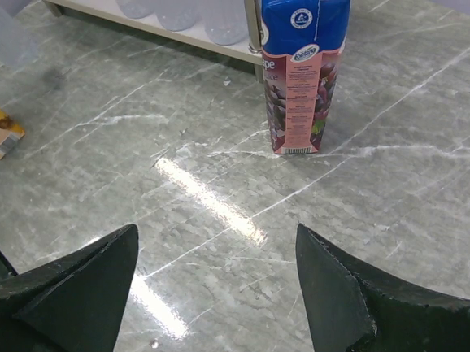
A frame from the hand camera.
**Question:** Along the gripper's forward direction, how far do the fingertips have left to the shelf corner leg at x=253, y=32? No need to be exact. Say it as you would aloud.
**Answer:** Thirty-three centimetres.

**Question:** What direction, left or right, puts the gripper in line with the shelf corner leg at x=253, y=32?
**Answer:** Right.

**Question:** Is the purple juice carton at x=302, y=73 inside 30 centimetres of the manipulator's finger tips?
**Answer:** Yes.

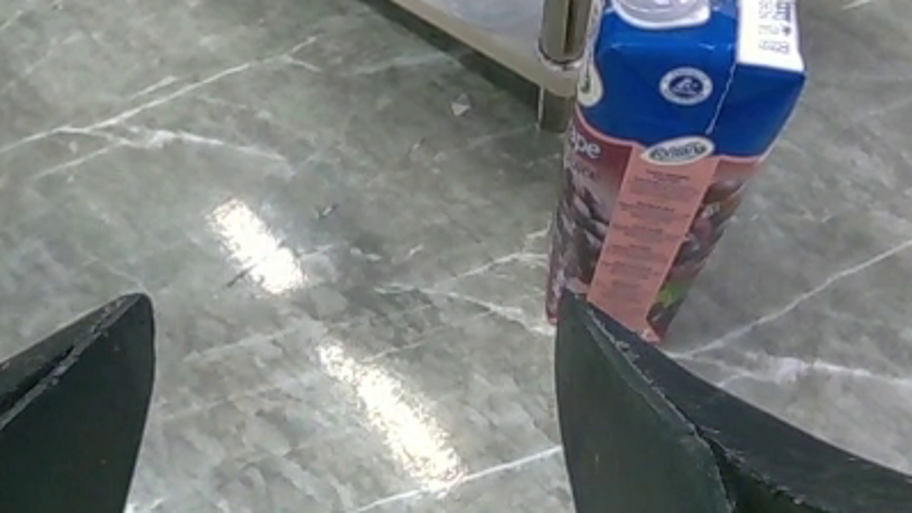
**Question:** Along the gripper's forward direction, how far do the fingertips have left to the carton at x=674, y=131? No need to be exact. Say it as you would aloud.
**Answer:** Fourteen centimetres.

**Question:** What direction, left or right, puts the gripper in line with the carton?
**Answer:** Right.

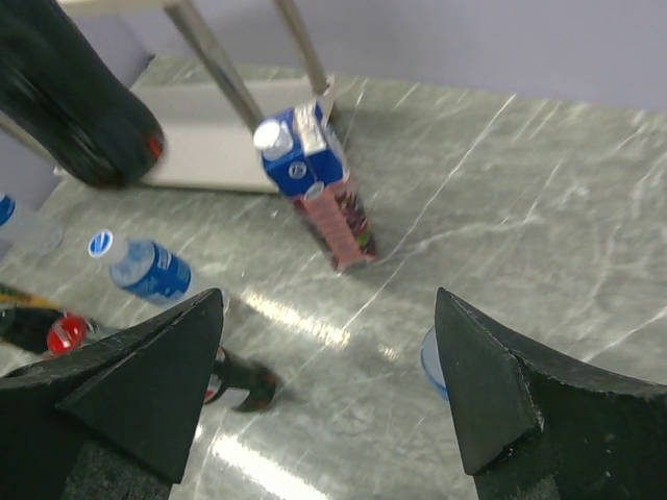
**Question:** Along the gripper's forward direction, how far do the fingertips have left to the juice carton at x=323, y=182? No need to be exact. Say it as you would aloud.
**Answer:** Twenty-one centimetres.

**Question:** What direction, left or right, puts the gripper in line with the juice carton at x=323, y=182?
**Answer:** Left.

